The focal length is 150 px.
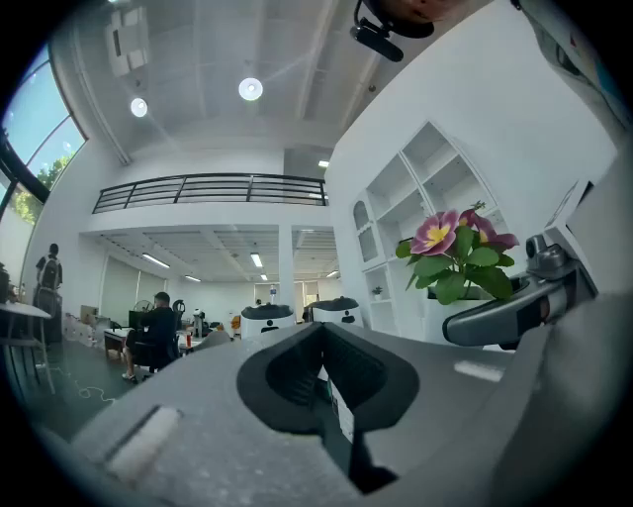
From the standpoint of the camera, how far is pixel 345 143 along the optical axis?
204.5 centimetres

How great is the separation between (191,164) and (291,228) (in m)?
3.00

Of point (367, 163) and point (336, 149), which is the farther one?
point (336, 149)

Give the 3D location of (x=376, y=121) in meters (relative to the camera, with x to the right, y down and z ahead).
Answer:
(0.650, -1.434, 1.285)

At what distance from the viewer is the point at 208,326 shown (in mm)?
4875

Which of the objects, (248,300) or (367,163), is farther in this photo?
(248,300)

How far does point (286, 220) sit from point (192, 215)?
1.65 meters

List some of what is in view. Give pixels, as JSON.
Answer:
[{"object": "flowers", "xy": [454, 248]}]

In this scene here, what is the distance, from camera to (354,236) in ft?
4.21

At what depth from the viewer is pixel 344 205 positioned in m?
2.14

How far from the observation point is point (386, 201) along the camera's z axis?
1172mm

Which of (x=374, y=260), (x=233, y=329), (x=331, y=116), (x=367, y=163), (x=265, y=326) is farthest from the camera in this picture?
(x=233, y=329)

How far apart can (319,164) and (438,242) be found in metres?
4.36

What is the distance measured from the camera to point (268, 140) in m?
3.20

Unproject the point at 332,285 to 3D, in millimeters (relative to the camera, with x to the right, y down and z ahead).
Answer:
(637, 1471, 6128)

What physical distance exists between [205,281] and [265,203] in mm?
5376

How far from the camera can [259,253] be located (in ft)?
12.27

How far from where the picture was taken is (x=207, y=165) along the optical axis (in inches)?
106.49
